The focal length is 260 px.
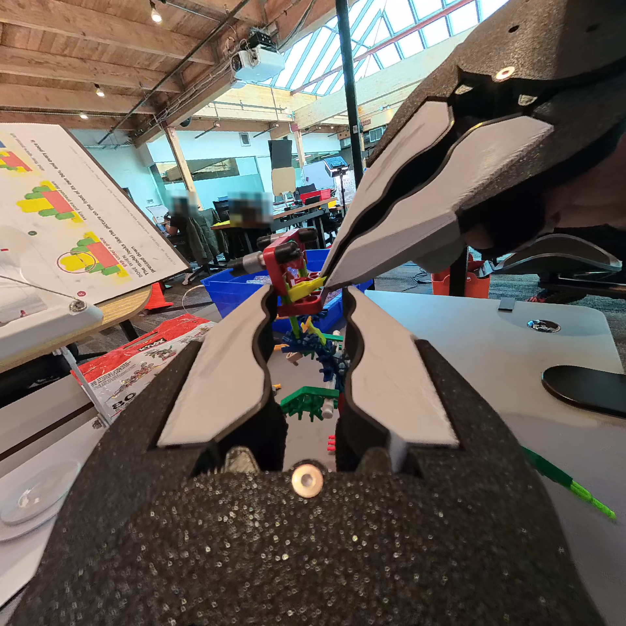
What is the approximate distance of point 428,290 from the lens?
2213 millimetres

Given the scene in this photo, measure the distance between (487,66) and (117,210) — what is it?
376 millimetres

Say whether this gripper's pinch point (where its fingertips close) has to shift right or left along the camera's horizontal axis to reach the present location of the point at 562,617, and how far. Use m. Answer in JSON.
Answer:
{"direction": "right", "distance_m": 0.036}

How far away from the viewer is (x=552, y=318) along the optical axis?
14.81 inches

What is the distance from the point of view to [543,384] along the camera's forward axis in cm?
27.8

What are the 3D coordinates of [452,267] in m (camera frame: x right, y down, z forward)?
(0.791, -0.261, 1.494)

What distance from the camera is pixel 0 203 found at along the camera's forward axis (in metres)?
0.267

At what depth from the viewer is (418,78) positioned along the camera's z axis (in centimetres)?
496.2

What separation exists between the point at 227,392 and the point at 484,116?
6.39 inches

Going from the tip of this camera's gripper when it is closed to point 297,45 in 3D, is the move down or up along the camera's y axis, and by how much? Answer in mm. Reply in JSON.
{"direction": "up", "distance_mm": 5048}

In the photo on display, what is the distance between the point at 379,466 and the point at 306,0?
5.280 m

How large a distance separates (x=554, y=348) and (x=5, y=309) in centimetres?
55.4

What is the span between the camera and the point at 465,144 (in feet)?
0.349

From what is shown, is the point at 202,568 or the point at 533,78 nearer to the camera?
the point at 202,568

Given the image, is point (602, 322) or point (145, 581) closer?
point (145, 581)

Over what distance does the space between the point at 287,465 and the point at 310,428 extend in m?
0.044

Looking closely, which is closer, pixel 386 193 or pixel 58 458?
pixel 386 193

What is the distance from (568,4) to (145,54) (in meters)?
6.293

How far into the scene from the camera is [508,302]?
43.2 centimetres

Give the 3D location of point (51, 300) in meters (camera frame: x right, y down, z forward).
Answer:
(-0.238, -0.012, 0.238)

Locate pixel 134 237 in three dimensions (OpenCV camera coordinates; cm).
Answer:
(-21.1, -9.0, 31.0)

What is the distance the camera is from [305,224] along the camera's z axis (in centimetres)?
342.1

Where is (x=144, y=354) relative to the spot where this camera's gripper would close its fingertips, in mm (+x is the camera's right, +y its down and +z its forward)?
(-319, 95, 346)

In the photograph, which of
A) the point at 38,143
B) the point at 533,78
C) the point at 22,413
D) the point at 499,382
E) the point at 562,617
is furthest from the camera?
the point at 22,413

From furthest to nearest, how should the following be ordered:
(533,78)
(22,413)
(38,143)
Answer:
(22,413)
(38,143)
(533,78)

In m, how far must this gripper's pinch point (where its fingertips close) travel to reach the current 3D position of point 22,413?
0.556

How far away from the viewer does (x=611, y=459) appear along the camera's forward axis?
0.204 meters
